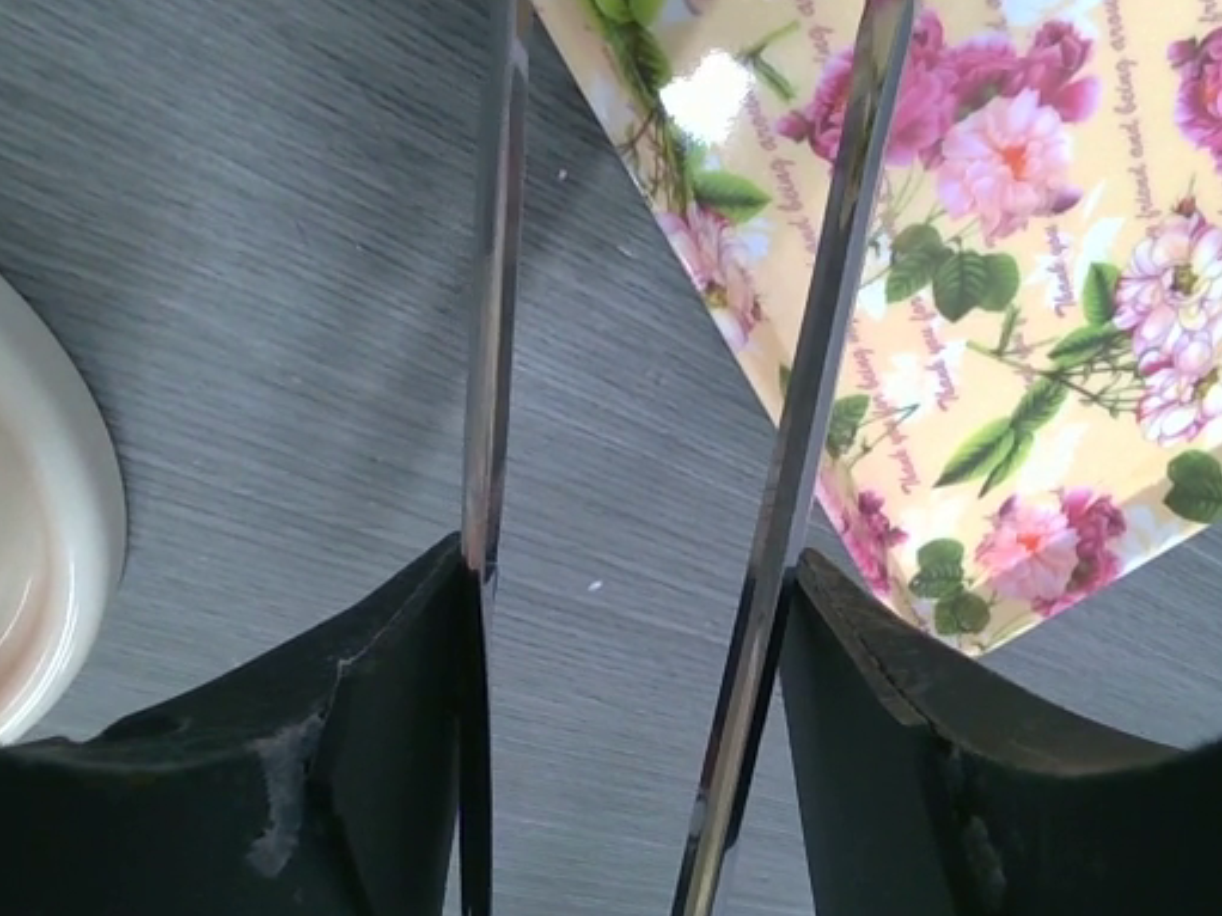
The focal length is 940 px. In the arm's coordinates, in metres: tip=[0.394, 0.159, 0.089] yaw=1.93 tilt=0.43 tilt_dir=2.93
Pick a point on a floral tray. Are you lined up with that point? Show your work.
Floral tray: pixel (1134, 302)
Where the gripper would land: (557, 372)
Error right in the picture ≈ 0.145 m
Error up in the picture ≈ 0.006 m
Picture right, in the arm's axes = (cos(yaw), sin(yaw)) = (cos(1.93), sin(1.93)) = (-0.352, 0.936)
Picture up, in the arm's axes = (-sin(yaw), cos(yaw)) = (-0.936, -0.352)
Move = error right × picture right + error up × picture up = 0.145 × (-0.352, 0.936) + 0.006 × (-0.936, -0.352) = (-0.057, 0.134) m
Goal = tip + move = (0.394, 0.159) + (-0.057, 0.134) = (0.337, 0.293) m
Length of the move = √((-0.057)² + 0.134²) = 0.146 m
Lined up (within 0.02 m)? 0.146 ≥ 0.02, so no
